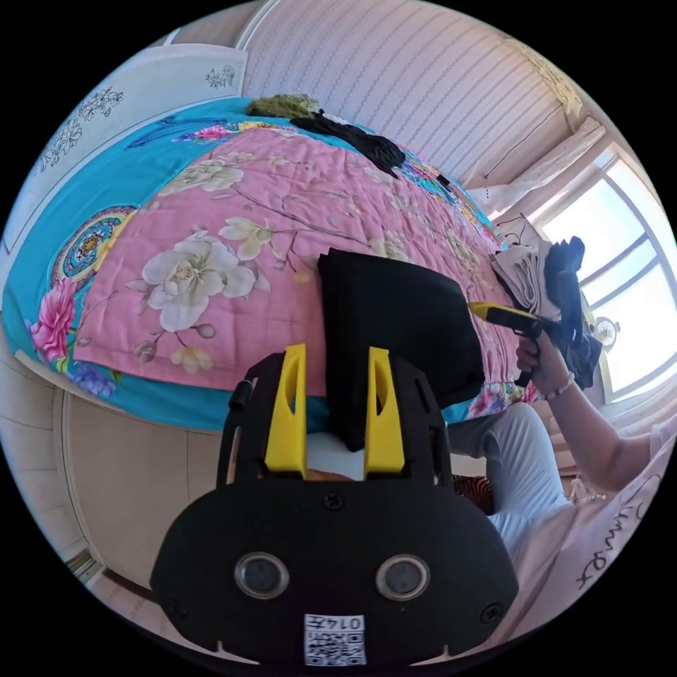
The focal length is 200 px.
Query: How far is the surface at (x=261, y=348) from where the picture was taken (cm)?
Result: Roughly 24.3 centimetres
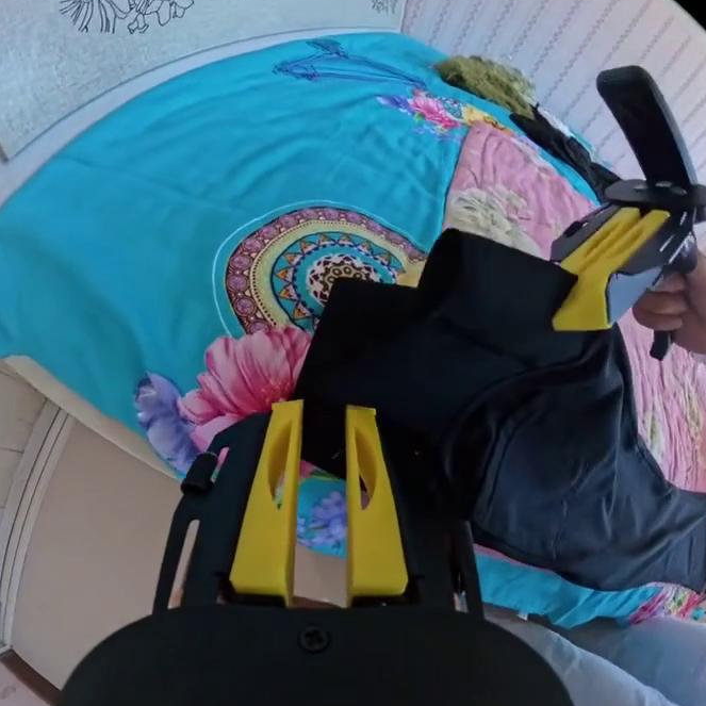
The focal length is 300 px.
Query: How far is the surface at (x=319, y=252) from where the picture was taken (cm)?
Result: Roughly 34.5 centimetres
